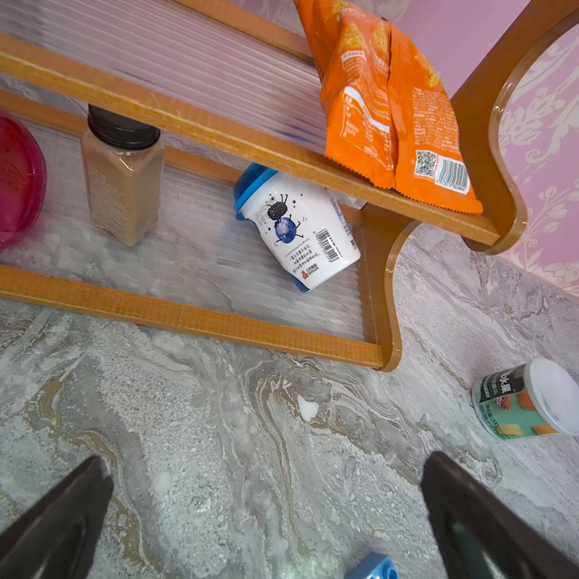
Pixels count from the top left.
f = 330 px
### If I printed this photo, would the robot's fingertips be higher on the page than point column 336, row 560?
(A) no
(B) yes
B

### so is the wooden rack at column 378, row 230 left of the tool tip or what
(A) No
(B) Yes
A

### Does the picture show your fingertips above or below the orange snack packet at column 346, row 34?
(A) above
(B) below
B

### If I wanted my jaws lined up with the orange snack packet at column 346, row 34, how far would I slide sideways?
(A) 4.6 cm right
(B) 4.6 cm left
A

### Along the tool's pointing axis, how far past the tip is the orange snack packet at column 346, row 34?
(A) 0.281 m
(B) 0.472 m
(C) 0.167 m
C

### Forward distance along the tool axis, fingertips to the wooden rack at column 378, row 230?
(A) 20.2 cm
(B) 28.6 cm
B

